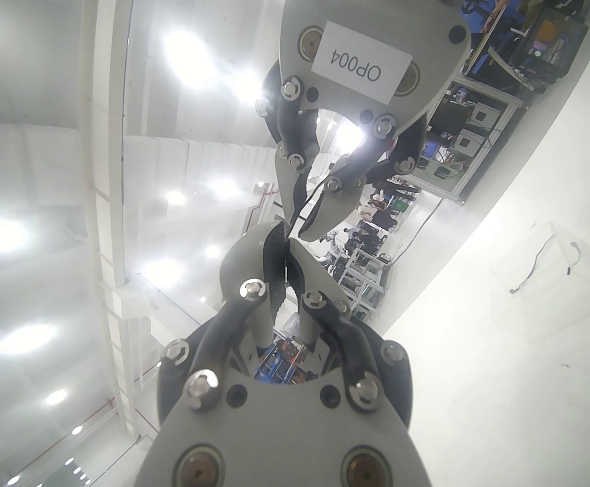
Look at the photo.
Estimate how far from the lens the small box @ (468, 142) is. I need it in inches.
approx. 94.8 inches
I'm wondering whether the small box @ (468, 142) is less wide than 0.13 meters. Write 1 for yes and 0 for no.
0
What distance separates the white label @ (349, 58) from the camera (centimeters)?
approx. 8.5 centimeters
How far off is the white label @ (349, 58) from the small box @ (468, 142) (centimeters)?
approx. 328.2 centimeters
